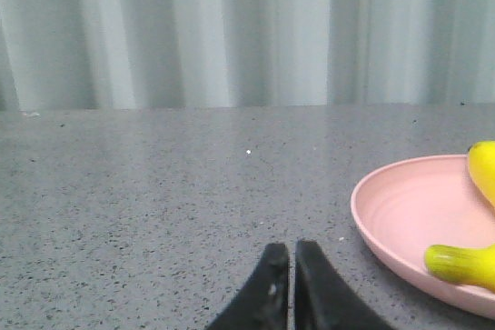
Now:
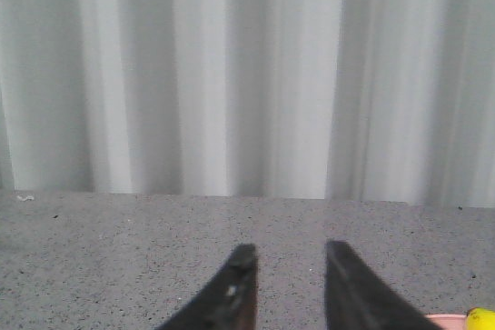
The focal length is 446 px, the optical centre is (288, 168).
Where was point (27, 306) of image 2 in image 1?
[39, 180]
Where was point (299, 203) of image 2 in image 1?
[302, 108]
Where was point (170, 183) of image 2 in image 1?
[172, 97]
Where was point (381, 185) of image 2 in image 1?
[383, 87]
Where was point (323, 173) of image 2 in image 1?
[325, 77]
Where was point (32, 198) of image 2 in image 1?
[37, 113]
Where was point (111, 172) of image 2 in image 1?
[113, 87]
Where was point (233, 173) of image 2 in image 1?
[235, 82]
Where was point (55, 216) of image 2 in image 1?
[61, 124]
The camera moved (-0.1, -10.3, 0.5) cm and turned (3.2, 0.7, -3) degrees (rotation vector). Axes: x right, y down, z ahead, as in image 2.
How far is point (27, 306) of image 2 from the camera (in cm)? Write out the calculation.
Match in image 1: (39, 180)
Lens distortion: small
Corrected for the turn = (39, 180) rotated by (-3.2, -0.7, 3) degrees = (30, 192)
Parallax in y = 192 - 306 = -114 px
Pixels from centre = 192 - 168 = 24 px
Depth = (focal length * move down - pixels from centre * move ahead) / parallax = (446 * (-10.3) - 24 * 0.5) / (-114) = (-4593.8 - 12) / (-114) = -4605.8 / (-114) = 40.4 cm
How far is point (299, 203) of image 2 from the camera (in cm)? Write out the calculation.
Match in image 1: (302, 108)
Lens distortion: small
Corrected for the turn = (302, 108) rotated by (-3.2, -0.7, 3) degrees = (299, 134)
Parallax in y = 134 - 203 = -69 px
Pixels from centre = 134 - 168 = -34 px
Depth = (focal length * move down - pixels from centre * move ahead) / parallax = (446 * (-10.3) - (-34) * 0.5) / (-69) = (-4593.8 - (-17)) / (-69) = -4576.8 / (-69) = 66.3 cm
